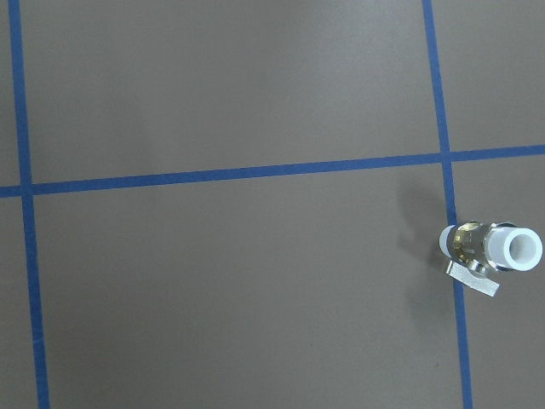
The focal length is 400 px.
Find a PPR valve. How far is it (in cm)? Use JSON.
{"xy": [479, 249], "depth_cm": 32.6}
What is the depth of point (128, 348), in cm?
36.4
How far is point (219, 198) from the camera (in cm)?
37.5
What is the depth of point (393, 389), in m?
0.39
